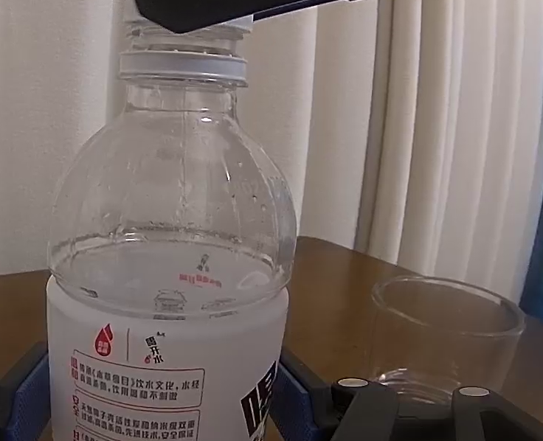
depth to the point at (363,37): 71.4 cm
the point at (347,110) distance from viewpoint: 72.8 cm
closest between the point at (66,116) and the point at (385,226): The point at (66,116)
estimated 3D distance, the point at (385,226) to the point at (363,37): 25.7 cm
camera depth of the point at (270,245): 12.0 cm
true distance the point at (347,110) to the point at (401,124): 7.8 cm
